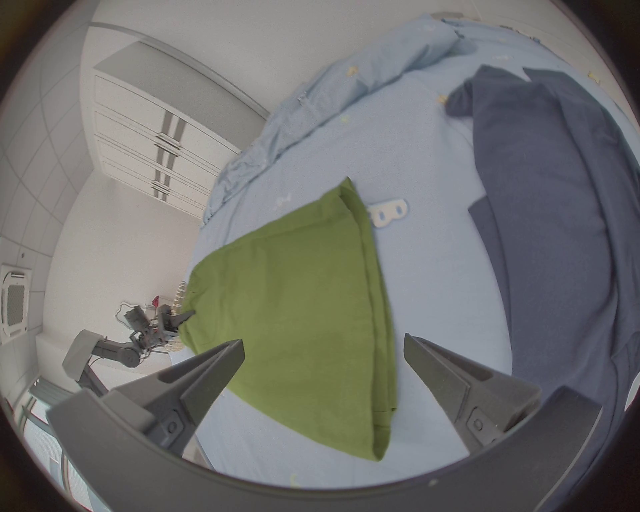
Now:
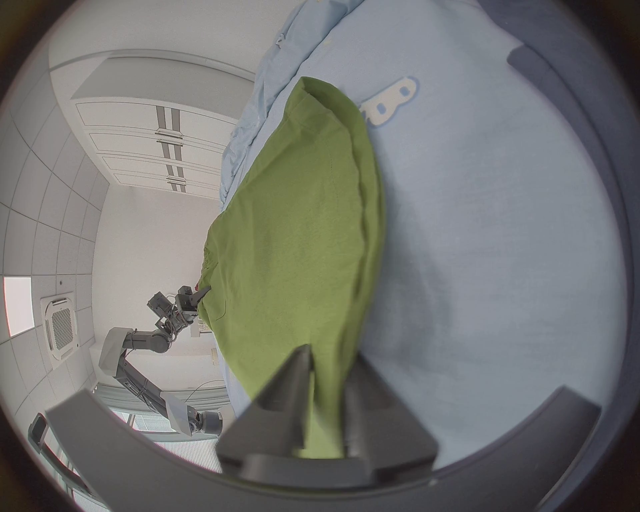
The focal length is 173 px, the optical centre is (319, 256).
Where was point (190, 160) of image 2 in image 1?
[180, 172]
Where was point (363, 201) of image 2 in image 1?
[365, 281]
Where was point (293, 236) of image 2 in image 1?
[310, 291]
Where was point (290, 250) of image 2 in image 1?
[306, 301]
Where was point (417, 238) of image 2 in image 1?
[393, 306]
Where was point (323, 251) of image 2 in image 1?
[335, 306]
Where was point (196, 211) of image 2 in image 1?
[172, 223]
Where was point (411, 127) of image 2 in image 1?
[399, 239]
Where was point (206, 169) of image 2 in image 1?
[193, 185]
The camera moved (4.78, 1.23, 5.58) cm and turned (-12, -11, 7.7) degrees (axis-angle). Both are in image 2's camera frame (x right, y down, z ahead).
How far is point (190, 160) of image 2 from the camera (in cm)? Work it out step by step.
Match in image 1: (180, 172)
Lens distortion: too large to triangulate
Depth ≈ 128.4 cm
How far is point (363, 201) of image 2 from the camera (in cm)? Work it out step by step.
Match in image 1: (365, 281)
Lens distortion: small
Corrected for the turn = (365, 281) rotated by (12, 11, -7.7) degrees = (403, 236)
Shift in x = 403 - 363 = 40 px
Pixels from centre = 403 - 319 = 84 px
Depth = (focal length × move right - pixels from centre × move ahead) / shift = (173 × 4.78 - 84 × 5.58) / 40 = (826.94 - 468.72) / 40 = 358.22 / 40 = 9.0 cm
